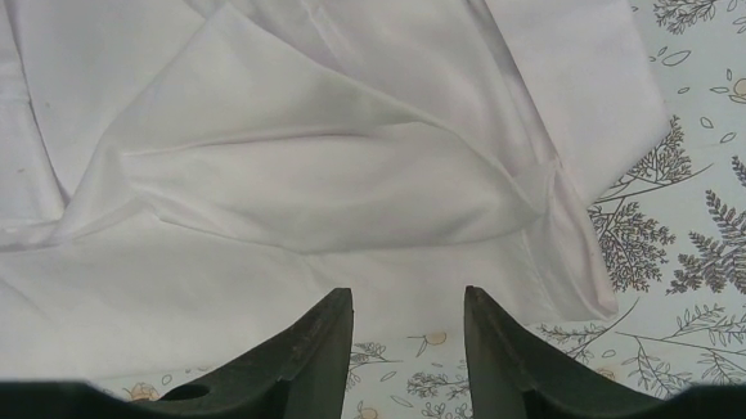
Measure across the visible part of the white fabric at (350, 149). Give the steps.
Real size ≈ 28.0 cm
Endpoints: (45, 149), (645, 149)
Size in the image = 645 − 45 = 600 px
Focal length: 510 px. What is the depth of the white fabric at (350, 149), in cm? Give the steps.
Distance from the camera = focal length × real size / size in the image = 510 × 28.0 / 600 = 23.8 cm
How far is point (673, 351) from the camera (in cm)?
26.2
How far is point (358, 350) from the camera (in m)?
0.27
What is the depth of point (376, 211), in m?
0.23
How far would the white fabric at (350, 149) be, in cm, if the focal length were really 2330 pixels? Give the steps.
Distance from the camera = focal length × real size / size in the image = 2330 × 28.0 / 600 = 108.7 cm
